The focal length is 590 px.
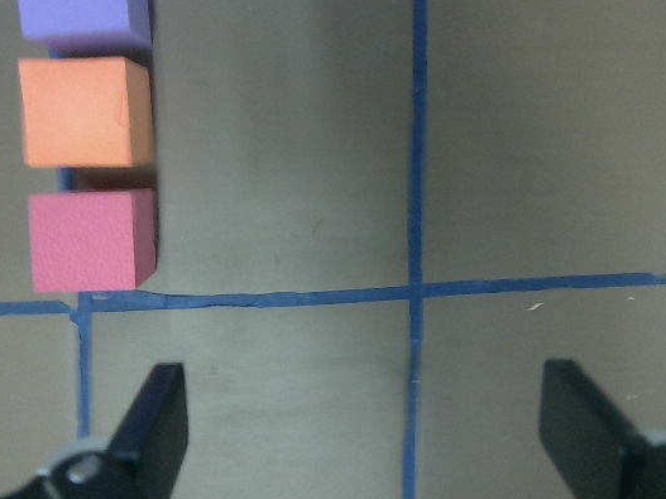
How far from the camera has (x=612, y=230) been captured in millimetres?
437

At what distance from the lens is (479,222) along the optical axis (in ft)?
1.405

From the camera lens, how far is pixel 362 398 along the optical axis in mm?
450

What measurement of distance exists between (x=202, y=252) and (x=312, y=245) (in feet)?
0.256

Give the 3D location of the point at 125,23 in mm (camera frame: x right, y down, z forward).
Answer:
(-117, -128, 327)

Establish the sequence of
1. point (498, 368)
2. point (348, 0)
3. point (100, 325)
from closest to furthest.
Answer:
point (348, 0) → point (100, 325) → point (498, 368)

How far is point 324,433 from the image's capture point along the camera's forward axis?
0.453 metres

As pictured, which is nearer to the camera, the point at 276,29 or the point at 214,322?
the point at 276,29

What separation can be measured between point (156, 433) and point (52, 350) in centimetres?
35.0

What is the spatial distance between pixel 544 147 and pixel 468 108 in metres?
0.062

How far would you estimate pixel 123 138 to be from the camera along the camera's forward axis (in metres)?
0.347

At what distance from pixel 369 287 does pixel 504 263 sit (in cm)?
10.1

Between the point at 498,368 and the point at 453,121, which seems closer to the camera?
the point at 453,121

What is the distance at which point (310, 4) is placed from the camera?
388mm

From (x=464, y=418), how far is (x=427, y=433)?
0.100 feet

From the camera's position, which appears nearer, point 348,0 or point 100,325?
point 348,0

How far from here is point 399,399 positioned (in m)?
0.452

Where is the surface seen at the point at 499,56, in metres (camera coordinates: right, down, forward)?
(0.115, -0.133, 0.405)

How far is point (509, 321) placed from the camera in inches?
17.55

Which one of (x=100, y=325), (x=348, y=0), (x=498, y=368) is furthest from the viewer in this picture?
(x=498, y=368)

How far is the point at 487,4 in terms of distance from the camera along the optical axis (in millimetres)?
397

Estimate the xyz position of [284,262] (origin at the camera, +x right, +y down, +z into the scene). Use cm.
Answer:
(-3.4, 0.9, 42.3)

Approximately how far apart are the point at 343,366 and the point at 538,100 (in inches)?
9.35
